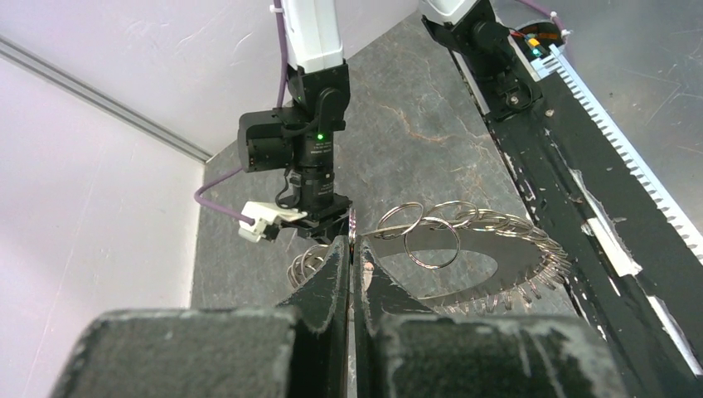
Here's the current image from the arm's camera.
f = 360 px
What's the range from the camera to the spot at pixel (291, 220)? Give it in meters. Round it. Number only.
0.45

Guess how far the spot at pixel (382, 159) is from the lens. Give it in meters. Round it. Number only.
0.63

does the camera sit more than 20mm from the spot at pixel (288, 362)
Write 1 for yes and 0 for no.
1

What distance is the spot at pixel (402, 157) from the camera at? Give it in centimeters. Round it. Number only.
60

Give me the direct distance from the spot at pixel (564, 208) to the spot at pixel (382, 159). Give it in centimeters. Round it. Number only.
30

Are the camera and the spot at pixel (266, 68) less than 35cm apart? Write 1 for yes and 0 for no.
0

